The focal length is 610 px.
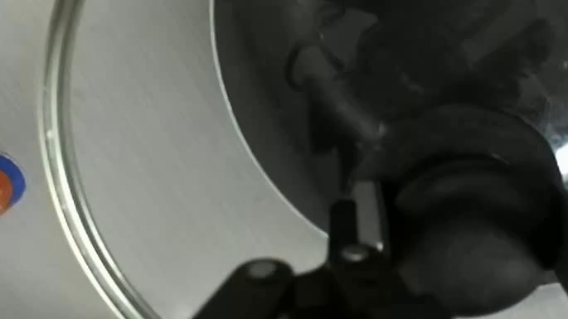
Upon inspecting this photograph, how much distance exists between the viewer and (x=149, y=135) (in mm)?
418

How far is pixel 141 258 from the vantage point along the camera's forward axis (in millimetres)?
460

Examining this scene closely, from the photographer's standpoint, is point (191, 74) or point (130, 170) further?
point (130, 170)

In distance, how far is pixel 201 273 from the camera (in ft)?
1.491

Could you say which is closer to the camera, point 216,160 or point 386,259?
point 386,259

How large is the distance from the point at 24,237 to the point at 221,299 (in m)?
0.404

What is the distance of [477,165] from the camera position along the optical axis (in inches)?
5.83

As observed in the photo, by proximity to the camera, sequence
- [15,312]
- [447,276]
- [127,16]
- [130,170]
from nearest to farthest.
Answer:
[447,276] < [127,16] < [130,170] < [15,312]

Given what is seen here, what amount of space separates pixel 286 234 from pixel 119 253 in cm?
12.7

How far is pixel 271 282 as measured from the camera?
0.376ft

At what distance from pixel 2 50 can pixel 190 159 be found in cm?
13.7

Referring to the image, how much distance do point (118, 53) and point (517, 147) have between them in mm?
303

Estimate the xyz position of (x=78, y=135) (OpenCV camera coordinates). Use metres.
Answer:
(-0.137, -0.016, 0.430)

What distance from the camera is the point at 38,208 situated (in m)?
0.460

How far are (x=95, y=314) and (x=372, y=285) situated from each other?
1.379ft

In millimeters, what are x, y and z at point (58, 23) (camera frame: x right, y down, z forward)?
(-67, -41, 191)

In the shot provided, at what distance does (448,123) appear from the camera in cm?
15.8

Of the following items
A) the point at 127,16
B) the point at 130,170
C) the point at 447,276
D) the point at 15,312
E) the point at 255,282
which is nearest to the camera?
the point at 255,282

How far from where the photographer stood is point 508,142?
0.154 m

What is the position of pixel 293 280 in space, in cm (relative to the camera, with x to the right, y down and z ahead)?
(0.2, 2.3, 11.7)

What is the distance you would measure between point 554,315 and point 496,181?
315 millimetres

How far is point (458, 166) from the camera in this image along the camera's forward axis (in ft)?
0.486
